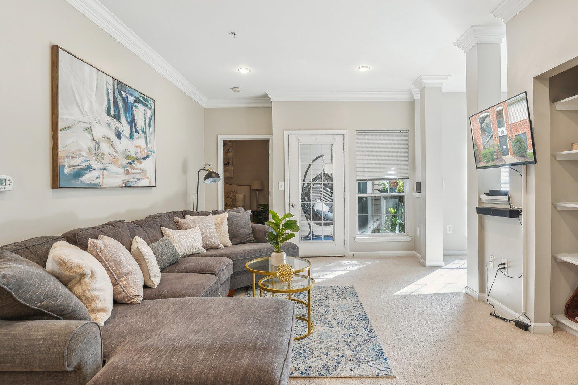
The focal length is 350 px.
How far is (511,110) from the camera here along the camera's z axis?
2.46 metres

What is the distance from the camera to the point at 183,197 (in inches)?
195

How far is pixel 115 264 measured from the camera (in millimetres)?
2094

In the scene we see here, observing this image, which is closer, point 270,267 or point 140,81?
point 270,267

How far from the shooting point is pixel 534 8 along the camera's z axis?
7.92 ft

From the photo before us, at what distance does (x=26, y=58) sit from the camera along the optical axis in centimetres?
226

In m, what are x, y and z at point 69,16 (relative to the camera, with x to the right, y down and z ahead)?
(-1.56, -1.26, 2.64)

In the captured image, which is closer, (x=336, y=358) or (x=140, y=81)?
(x=336, y=358)

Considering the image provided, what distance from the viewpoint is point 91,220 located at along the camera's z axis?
9.47 ft

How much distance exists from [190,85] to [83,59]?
2357 millimetres

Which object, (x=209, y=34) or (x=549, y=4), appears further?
(x=209, y=34)

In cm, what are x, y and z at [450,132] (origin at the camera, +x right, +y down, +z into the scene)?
(257, -95, 533)

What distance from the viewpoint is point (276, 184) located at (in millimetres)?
5457

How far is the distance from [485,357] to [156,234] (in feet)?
9.25

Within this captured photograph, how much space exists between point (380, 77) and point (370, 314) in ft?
10.3

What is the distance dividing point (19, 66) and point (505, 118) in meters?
3.27

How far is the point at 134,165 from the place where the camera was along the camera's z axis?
11.4ft

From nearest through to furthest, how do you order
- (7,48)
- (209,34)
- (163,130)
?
(7,48) → (209,34) → (163,130)

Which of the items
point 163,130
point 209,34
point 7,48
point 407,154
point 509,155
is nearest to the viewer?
point 7,48

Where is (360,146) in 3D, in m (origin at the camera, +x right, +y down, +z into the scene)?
(1.14, -0.72, 5.39)

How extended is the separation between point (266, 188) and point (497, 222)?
17.6 ft

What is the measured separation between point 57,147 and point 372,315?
269 cm

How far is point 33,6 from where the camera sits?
2.31 metres
